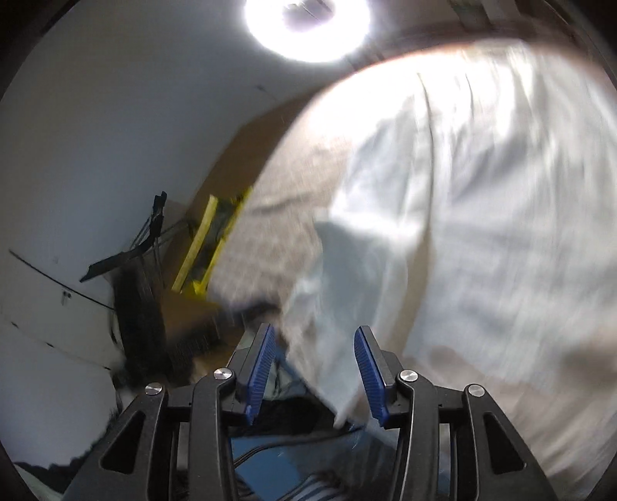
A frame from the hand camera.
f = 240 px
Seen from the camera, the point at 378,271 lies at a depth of 21.1 cm.
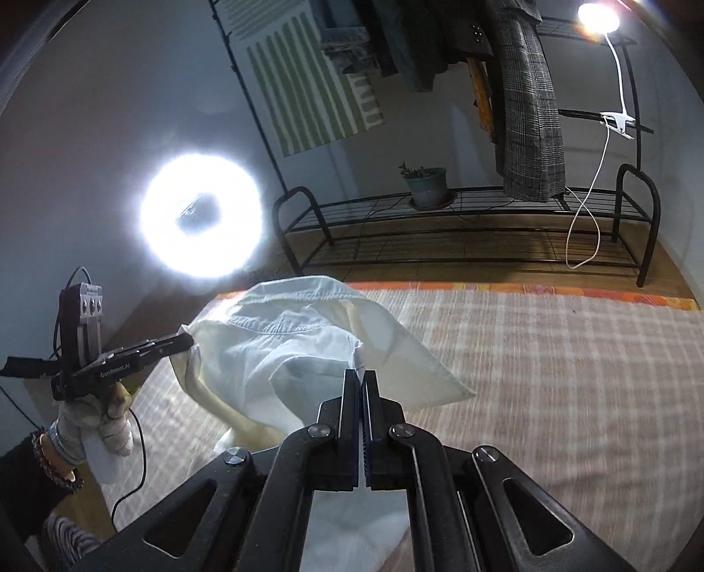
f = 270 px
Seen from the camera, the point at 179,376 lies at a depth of 25.2 cm.
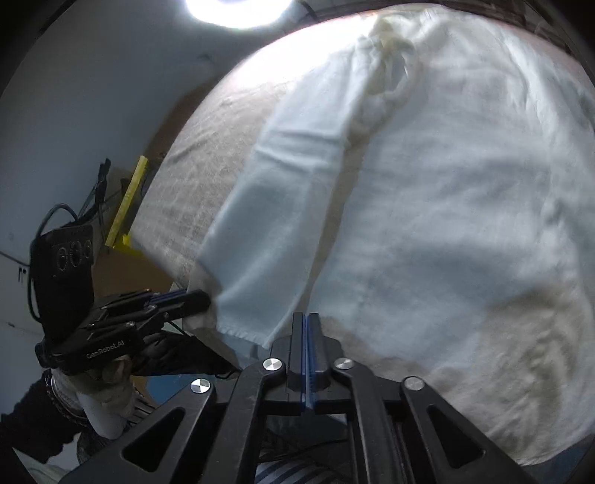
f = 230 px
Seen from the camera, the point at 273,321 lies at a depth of 14.1 cm.
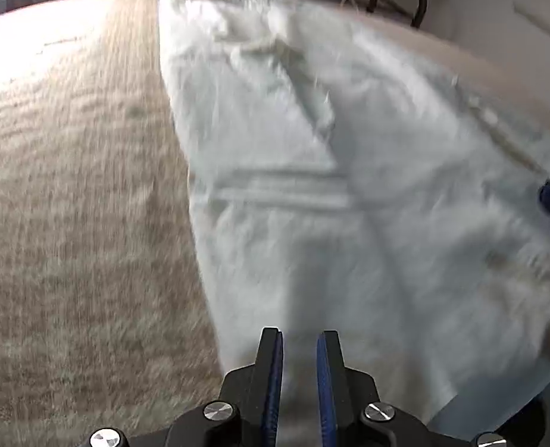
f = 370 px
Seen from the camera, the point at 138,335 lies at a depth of 15.2 cm.
